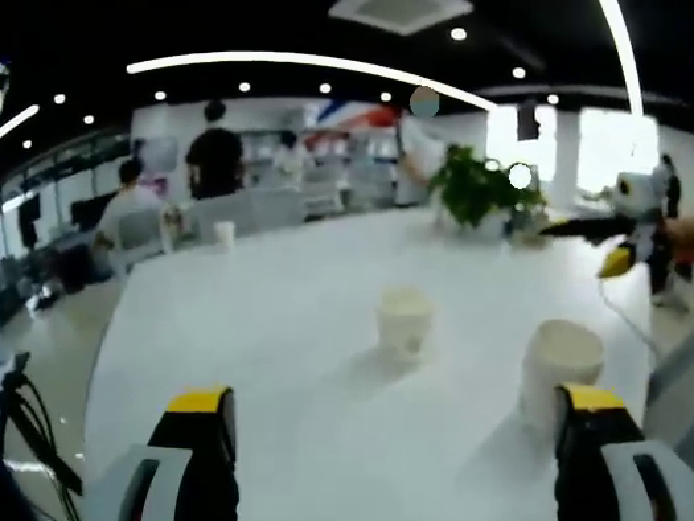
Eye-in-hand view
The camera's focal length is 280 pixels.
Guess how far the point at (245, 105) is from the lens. Somewhere near 165.2 inches.
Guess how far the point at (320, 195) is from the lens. Somewhere near 117.1 inches.
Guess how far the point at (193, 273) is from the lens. Somewhere near 27.4 inches.
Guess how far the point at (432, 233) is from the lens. Somewhere near 37.4 inches.
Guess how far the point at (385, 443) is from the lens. Somewhere near 8.8 inches.
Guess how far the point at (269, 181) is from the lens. Somewhere near 186.8 inches.
